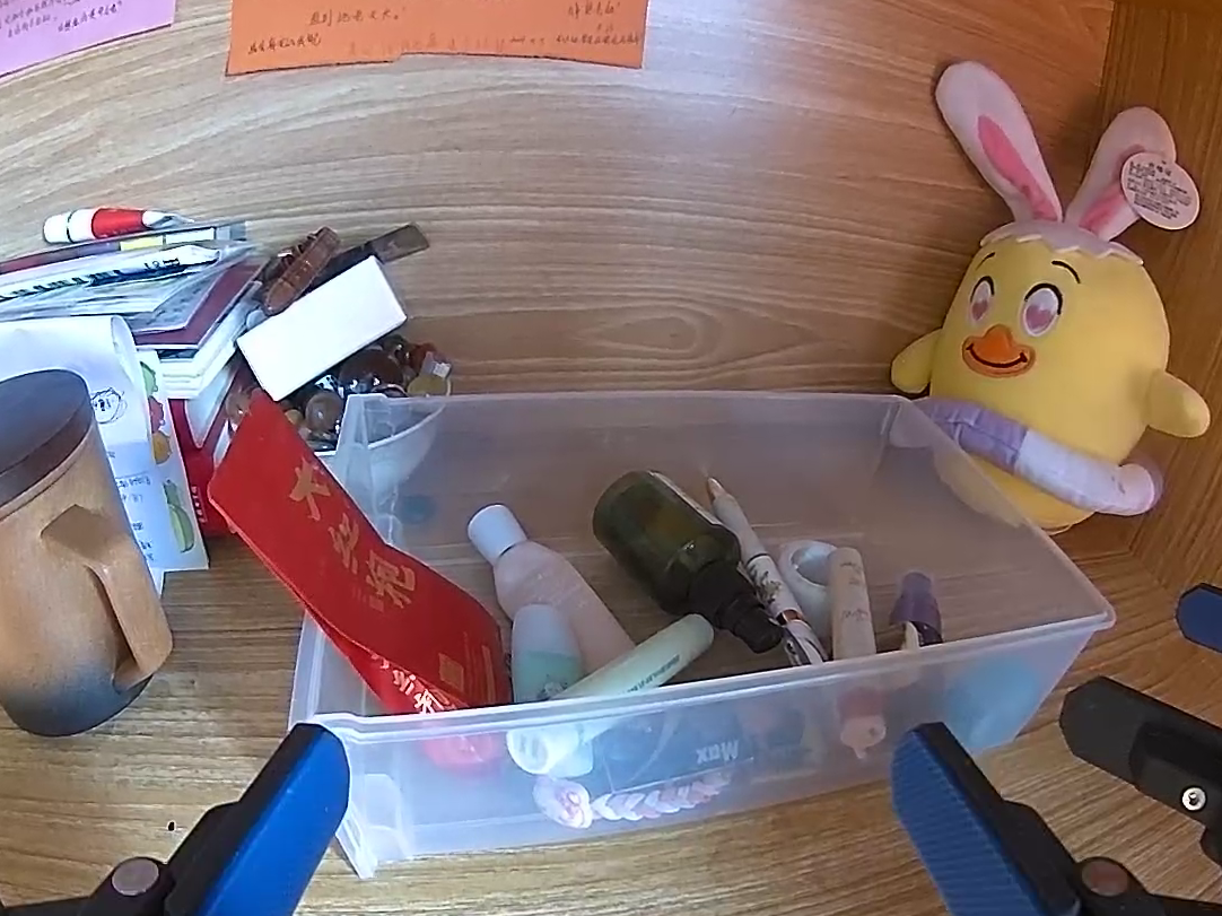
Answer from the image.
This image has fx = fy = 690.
> Scanning sideways across the image, starting from which edge, left or right, would the brown mug turn up later?
Right.
> Were the wrist camera rolled upside down about its lens axis, would the brown mug show up to the right or left of the red packet at pixel [410, 630]?
Right.
> If the camera moved only as far as the red packet at pixel [410, 630] is away, would it still fall short of the yellow chick plush?
Yes.
> If a background remover erased everything farther away than the nearer of the yellow chick plush and the brown mug, would the yellow chick plush be erased?
Yes.
> If a cloth were dragged sideways across the view toward the right, which would be the final one it met, the yellow chick plush or the dark green bottle at pixel [680, 555]?
The yellow chick plush.
> To touch the pink bottle at pixel [530, 575] and then the yellow chick plush, should the gripper travel to the right or left?
Right.
